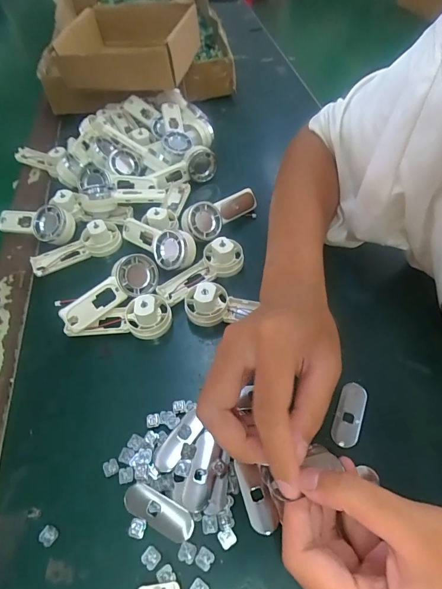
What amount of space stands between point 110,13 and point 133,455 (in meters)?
0.59

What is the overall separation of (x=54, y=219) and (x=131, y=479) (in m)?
0.27

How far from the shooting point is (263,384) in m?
0.19

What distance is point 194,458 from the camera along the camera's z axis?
0.26 meters

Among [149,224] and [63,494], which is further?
[149,224]

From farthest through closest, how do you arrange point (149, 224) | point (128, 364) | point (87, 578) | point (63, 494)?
point (149, 224), point (128, 364), point (63, 494), point (87, 578)

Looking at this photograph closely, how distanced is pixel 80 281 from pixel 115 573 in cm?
25.0

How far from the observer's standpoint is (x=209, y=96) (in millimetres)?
573

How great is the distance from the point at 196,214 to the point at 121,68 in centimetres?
27.1

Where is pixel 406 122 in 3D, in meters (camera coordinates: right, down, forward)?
(0.124, -0.115, 0.245)

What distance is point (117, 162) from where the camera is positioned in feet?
1.45

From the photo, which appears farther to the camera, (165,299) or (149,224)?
(149,224)

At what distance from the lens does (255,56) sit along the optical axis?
2.205 feet

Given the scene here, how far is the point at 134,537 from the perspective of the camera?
23.3 cm

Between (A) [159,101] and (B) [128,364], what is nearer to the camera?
(B) [128,364]

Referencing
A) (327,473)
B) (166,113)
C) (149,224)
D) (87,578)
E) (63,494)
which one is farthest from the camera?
(166,113)

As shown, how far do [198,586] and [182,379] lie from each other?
13.3 cm

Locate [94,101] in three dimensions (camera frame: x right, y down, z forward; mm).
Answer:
(-185, -282, 534)

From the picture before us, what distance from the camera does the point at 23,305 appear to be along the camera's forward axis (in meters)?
0.35

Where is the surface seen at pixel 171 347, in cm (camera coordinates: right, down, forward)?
(-4.3, 4.7, 32.1)

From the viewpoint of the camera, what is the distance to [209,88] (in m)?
0.56

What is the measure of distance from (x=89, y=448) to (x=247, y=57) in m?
0.70

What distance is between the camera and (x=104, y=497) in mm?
249
